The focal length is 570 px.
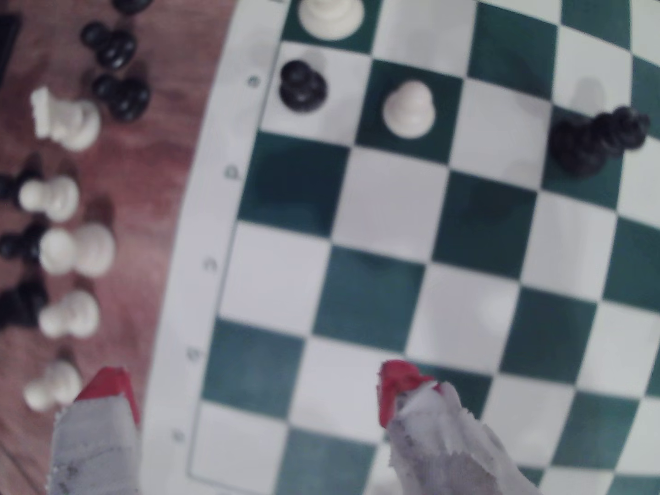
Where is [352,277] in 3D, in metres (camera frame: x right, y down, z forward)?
(0.009, 0.012, 0.215)

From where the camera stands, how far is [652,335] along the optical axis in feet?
0.68

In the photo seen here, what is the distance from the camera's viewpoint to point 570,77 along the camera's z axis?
0.21 meters

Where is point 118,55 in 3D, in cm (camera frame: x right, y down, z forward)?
(-8.9, -8.2, 21.1)

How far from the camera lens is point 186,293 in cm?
21.9

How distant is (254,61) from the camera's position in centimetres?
21.5

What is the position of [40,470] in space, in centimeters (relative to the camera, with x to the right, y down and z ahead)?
(-14.5, 11.1, 22.7)

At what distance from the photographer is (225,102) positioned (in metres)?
0.22

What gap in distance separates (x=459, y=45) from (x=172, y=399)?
0.19 m

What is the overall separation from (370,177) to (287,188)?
0.03m

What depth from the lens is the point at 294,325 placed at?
0.712 ft

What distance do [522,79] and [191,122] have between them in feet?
0.44

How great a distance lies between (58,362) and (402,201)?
0.537 feet

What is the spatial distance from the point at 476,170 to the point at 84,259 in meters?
0.16

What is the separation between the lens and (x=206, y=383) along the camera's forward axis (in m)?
0.22

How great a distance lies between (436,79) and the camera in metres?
0.21

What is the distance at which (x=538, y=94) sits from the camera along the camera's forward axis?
8.20 inches
